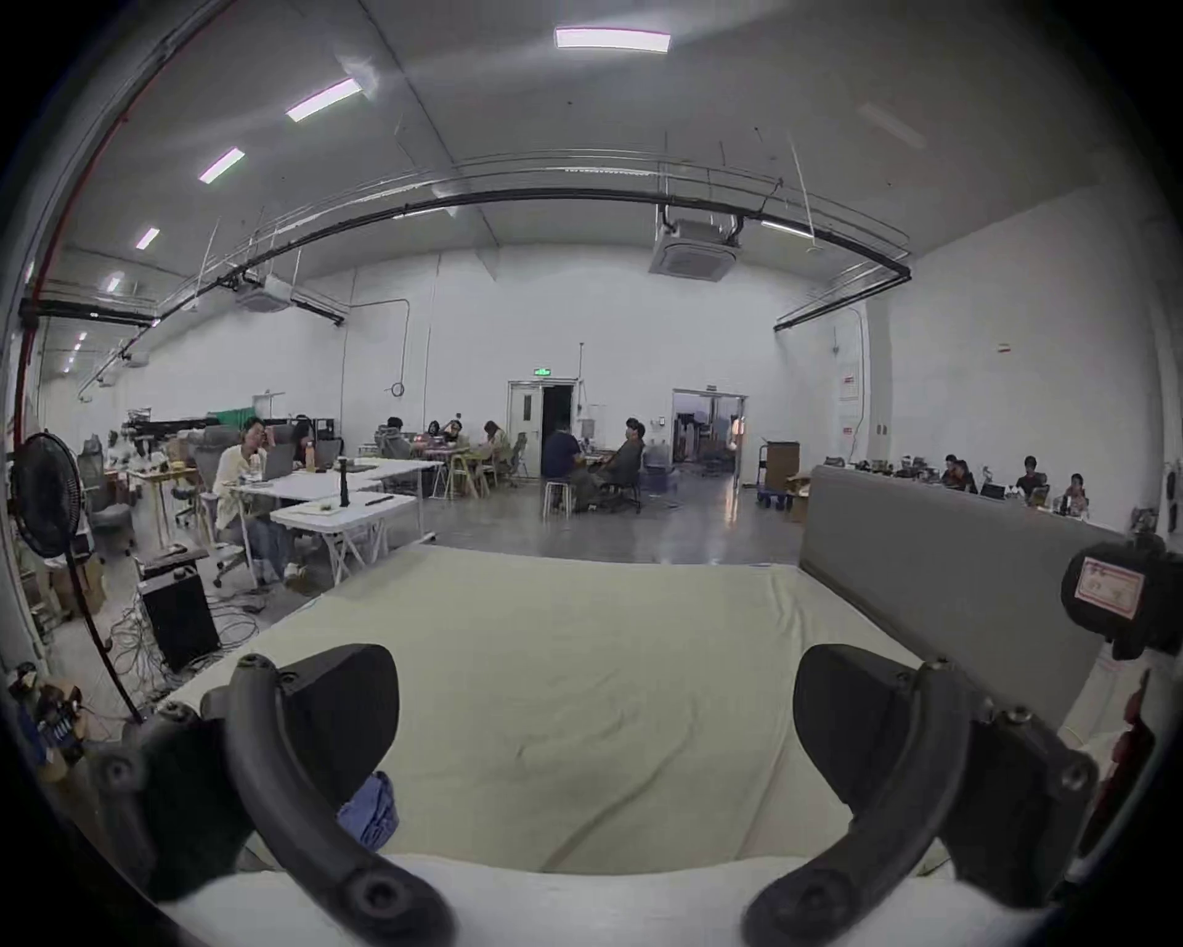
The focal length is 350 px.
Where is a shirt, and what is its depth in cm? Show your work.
Pixel: (561, 449)
Opposite edges: (560, 431), (560, 476)
Size in pixels = 476 - 431 = 45 px
Actual size: about 55.4 cm
Distance from the camera = focal length * actual size / size in pixels = 350 * 55.4 / 45 = 430.9 cm
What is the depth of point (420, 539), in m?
2.896
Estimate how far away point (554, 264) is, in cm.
679.2
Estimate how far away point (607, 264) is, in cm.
678.5
